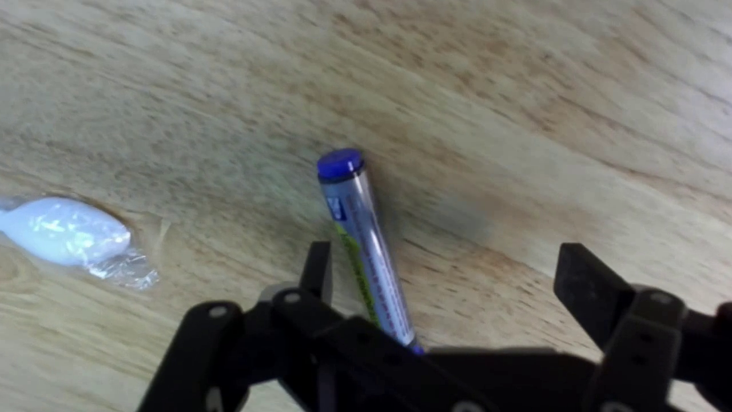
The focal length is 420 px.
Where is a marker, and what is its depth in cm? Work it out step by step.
Location: (341, 165)
Opposite edges: (348, 256), (386, 245)
Apparent size = √((386 - 348)² + (256 - 245)²) = 40 px
True size ≈ 1.5 cm
Depth = focal length × true size / apparent size = 420 × 1.5 / 40 = 15.8 cm
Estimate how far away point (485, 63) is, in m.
0.145
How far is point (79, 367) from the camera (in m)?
0.236
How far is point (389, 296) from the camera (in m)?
0.174
